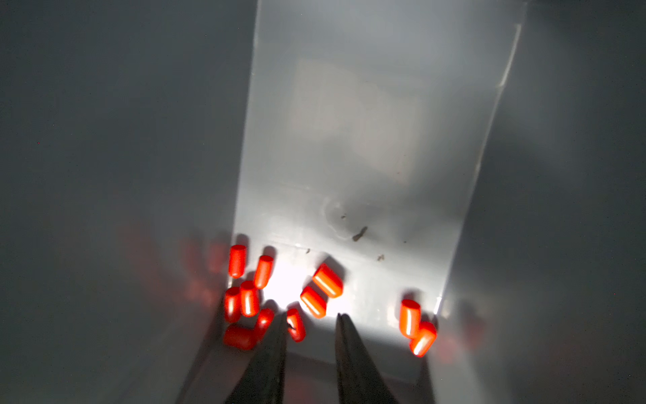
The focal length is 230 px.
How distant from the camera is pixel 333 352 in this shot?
14.1cm

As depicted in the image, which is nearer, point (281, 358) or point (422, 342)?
point (281, 358)

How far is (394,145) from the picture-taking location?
0.394ft

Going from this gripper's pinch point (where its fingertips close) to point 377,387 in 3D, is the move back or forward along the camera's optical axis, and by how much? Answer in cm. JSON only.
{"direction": "back", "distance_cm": 3.5}

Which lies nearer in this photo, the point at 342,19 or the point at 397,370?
the point at 342,19

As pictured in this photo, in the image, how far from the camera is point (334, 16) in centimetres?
11.4

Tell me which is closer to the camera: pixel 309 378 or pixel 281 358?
pixel 281 358

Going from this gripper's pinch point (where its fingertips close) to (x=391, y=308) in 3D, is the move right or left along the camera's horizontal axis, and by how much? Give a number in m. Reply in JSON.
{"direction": "right", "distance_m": 0.045}

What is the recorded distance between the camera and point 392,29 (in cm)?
11.2

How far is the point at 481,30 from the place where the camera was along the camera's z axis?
108 mm

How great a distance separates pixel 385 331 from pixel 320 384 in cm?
4.7

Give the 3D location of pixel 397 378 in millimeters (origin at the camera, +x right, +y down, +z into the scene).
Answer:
(52, 104, 140)

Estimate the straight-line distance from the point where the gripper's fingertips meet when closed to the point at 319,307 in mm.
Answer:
39

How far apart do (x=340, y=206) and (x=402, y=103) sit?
0.195 feet

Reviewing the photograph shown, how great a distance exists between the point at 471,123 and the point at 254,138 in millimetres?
114

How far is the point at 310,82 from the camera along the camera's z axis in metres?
0.119

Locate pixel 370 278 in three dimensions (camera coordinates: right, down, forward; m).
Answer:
(0.034, 0.044, 0.132)

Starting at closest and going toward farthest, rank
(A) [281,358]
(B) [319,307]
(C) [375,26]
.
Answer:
1. (A) [281,358]
2. (C) [375,26]
3. (B) [319,307]

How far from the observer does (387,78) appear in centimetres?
11.5

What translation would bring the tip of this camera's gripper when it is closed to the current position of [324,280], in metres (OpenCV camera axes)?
(0.006, -0.007, 0.034)

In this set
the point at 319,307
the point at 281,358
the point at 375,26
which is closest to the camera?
the point at 281,358

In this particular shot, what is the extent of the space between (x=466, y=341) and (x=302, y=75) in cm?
15.1

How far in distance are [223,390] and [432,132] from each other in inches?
6.58

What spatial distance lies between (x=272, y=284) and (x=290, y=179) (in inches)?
2.40

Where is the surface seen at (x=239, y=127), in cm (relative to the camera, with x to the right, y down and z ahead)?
(-3.9, -3.5, 12.0)

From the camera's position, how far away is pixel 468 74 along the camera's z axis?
4.38 inches

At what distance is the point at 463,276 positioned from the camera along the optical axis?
119mm
